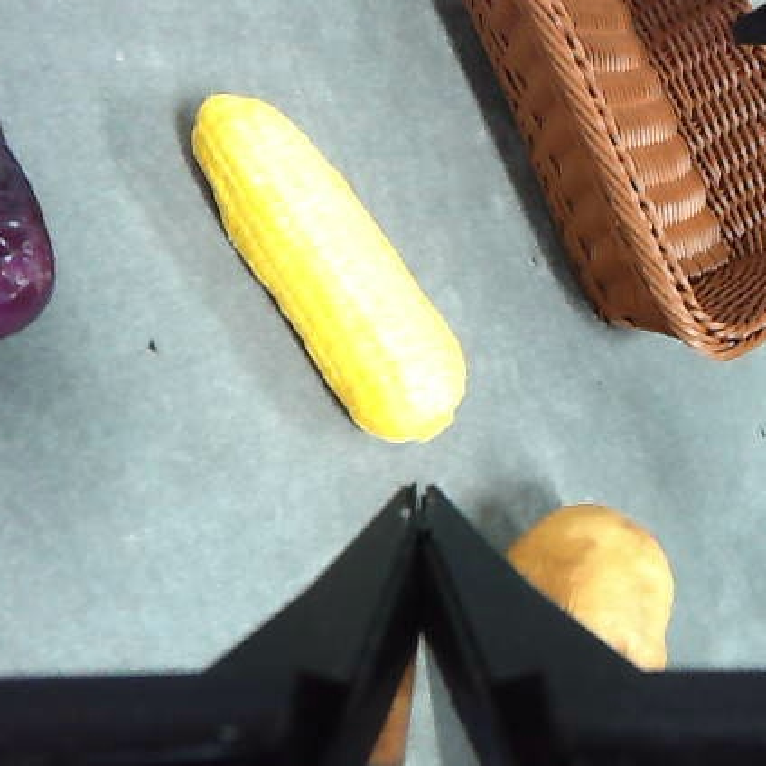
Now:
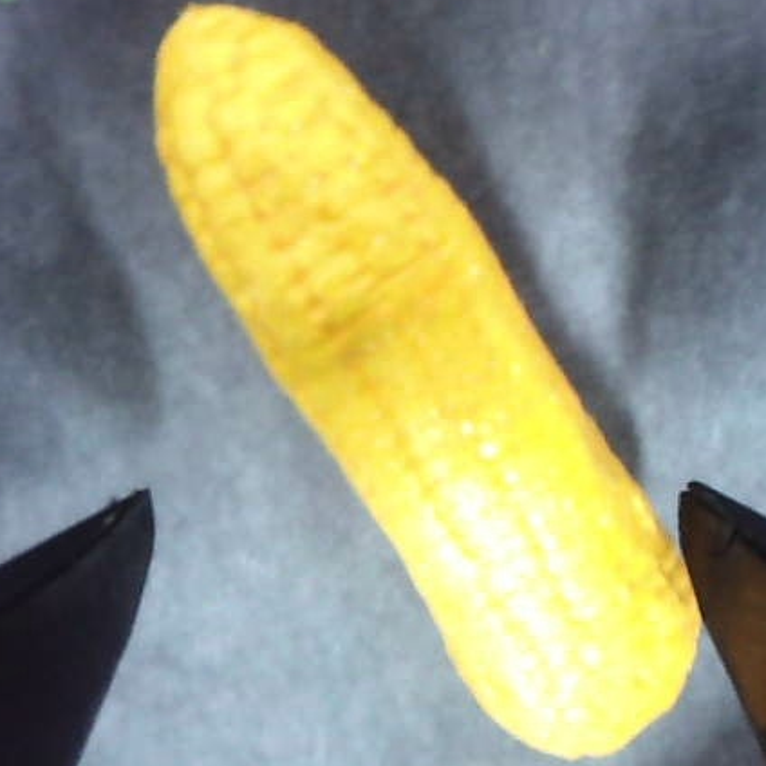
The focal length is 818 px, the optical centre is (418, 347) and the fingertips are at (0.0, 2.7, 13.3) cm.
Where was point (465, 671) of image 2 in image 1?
[350, 397]
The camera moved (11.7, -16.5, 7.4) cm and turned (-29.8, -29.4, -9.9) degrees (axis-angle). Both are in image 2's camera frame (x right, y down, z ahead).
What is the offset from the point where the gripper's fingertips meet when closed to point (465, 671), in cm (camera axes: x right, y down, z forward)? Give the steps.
In image 1: (350, 397)
Lens distortion: small
Without the rotation = (350, 397) rotated by (29.8, 29.4, 9.9) degrees = (857, -58)
Disparity in y = -58 − 671 = -729 px
Pixels from centre = -58 − 347 = -405 px
Depth = (focal length × move down − pixels from centre × move ahead) / disparity = (818 × (-16.5) − (-405) × 7.4) / (-729) = (-13497 − (-2997)) / (-729) = -10500 / (-729) = 14.4 cm
Right of the camera = (x − centre x) × depth / focal length = (465 − 418) × 14.4 / 818 = 0.8 cm
Down from the camera = (y − centre y) × depth / focal length = (671 − 347) × 14.4 / 818 = 5.7 cm
From the fingertips = (right, down, depth) − fingertips = (0.8, 5.7, 14.4) − (0.0, 2.7, 13.3) = (0.8, 3.0, 1.1) cm
Between the fingers? no
